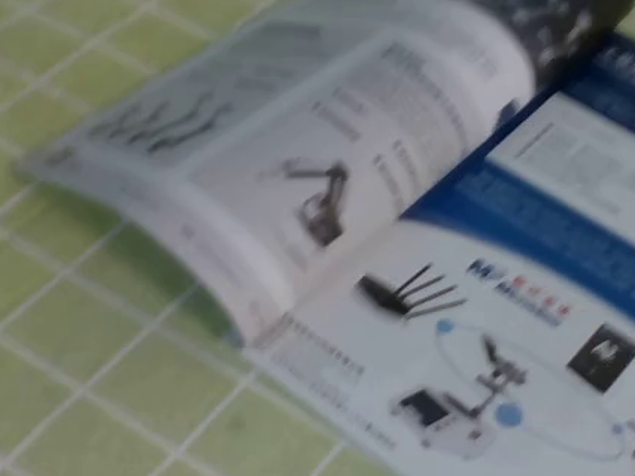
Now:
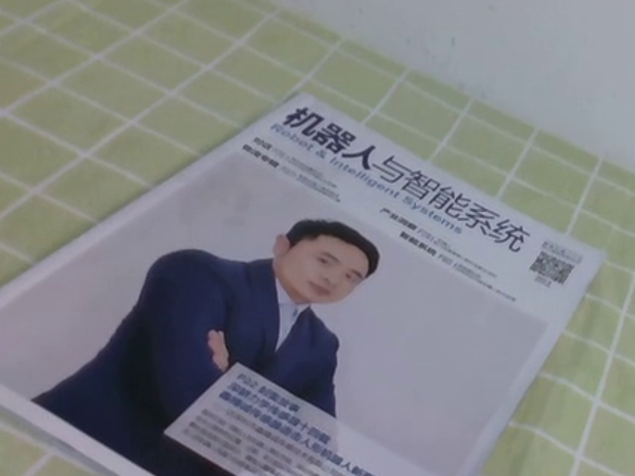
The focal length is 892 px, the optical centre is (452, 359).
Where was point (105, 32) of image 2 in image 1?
out of view
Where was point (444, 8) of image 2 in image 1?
out of view
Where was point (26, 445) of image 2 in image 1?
[328, 432]
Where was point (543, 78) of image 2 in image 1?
out of view
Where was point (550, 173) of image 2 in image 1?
out of view
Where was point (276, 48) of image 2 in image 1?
out of view
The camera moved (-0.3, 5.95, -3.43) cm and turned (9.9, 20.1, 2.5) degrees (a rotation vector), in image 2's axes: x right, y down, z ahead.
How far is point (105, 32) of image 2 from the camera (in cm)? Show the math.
In image 1: out of view, so can't triangulate
Depth by eye ≈ 54.4 cm
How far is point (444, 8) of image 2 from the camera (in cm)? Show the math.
In image 1: out of view, so can't triangulate
Depth by eye ≈ 59.5 cm
